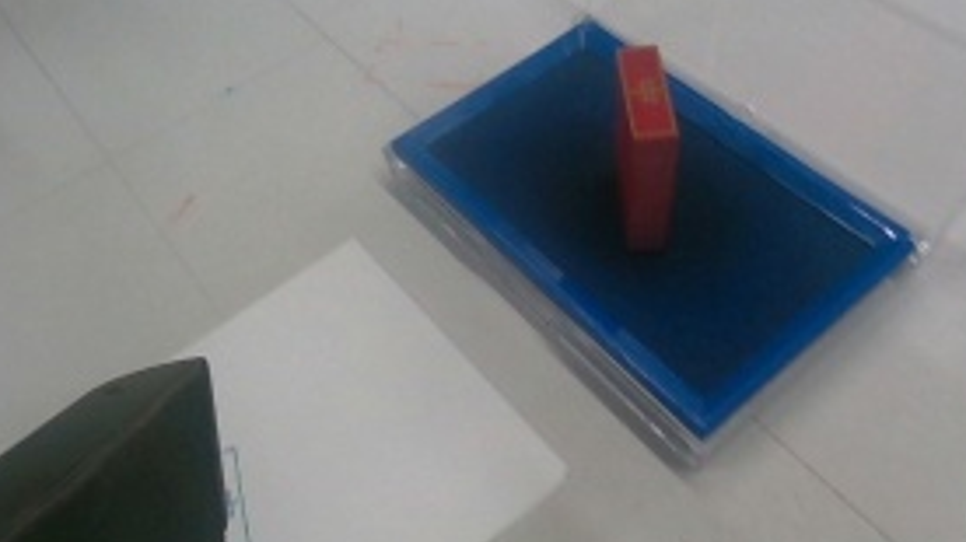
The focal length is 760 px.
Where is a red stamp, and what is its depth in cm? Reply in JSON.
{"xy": [649, 124], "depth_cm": 17.7}
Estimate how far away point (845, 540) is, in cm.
18.0
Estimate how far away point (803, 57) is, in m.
0.264
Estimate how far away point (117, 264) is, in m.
0.242
